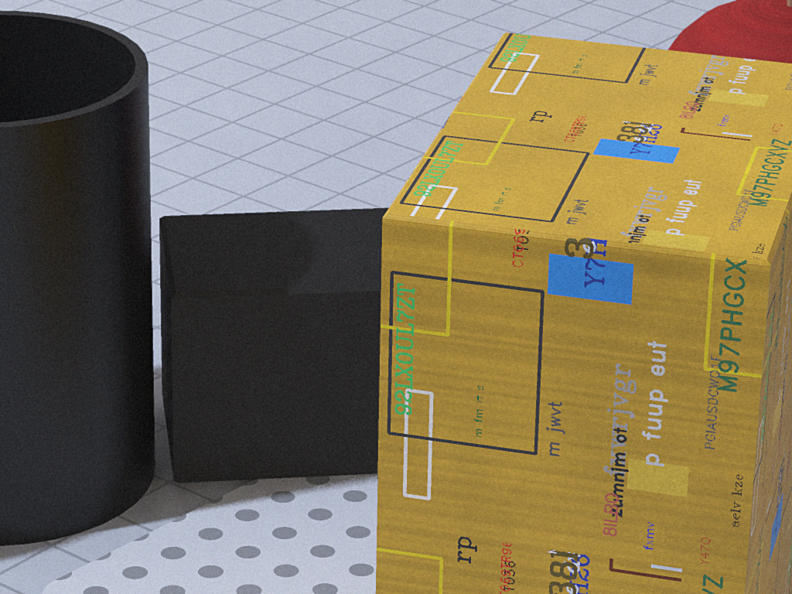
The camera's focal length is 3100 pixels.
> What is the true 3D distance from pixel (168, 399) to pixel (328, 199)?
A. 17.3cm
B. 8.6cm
A
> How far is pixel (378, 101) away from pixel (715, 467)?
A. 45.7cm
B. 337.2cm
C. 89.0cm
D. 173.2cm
A
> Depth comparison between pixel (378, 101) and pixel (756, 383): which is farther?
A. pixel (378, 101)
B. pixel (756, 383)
A
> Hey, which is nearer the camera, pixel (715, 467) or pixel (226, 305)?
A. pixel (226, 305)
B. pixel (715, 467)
B
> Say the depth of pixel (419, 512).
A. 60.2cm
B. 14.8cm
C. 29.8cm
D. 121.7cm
A
